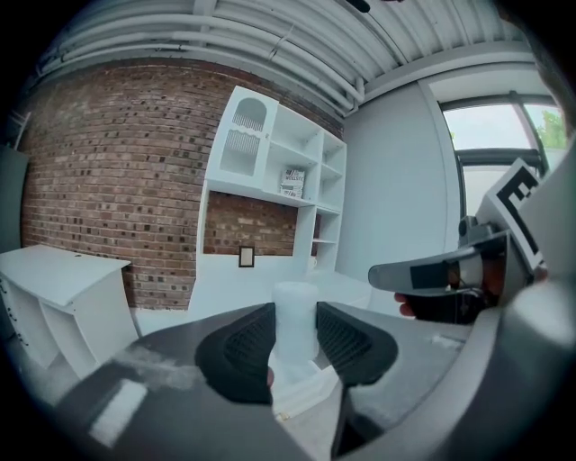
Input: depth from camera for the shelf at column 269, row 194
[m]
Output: approx. 0.808 metres
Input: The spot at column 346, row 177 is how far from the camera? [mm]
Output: approx. 1419 millimetres
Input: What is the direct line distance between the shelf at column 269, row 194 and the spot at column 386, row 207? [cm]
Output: approx. 100.8 centimetres
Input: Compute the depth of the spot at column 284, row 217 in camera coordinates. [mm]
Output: approx. 1154 millimetres
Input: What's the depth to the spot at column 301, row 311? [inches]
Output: approx. 4.1 inches
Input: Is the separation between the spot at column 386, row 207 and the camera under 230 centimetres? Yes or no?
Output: yes
